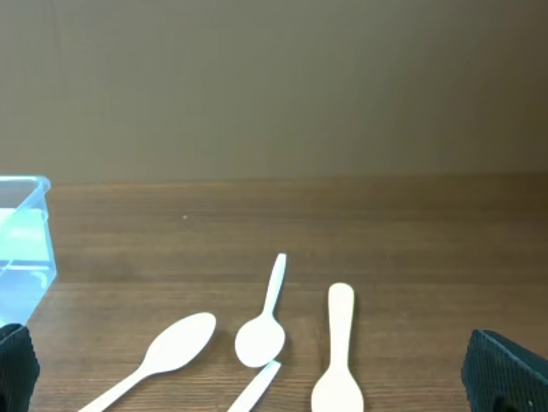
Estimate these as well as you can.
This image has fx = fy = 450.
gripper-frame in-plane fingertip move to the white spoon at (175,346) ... Left by 5.8 cm; down by 18.4 cm
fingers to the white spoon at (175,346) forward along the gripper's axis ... 18.8 cm
